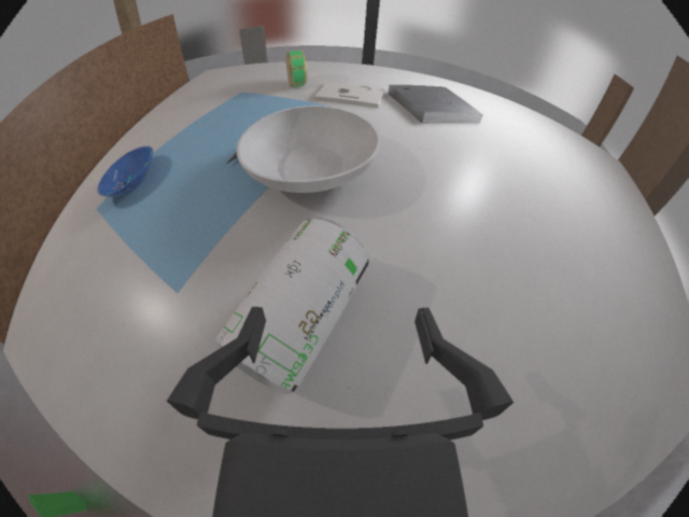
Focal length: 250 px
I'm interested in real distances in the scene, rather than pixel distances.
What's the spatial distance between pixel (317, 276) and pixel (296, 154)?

22.6 centimetres.

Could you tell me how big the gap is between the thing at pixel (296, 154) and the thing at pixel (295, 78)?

18.6 centimetres.

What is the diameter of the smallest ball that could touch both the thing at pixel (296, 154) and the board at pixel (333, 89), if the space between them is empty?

12.7 centimetres.

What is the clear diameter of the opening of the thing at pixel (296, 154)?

16.5 centimetres.

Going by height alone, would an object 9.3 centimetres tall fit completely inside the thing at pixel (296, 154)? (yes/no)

No.

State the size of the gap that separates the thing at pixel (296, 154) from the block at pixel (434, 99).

14.9 centimetres.

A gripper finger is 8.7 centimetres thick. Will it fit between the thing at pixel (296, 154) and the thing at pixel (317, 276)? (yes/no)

No.

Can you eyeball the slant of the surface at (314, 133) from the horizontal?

36 deg.

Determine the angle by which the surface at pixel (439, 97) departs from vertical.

89 deg.

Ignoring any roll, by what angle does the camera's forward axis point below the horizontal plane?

59 deg.

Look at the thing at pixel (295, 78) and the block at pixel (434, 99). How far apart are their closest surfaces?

17.1 centimetres.

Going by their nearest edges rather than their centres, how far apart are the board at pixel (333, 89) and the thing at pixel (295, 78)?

3.8 centimetres.

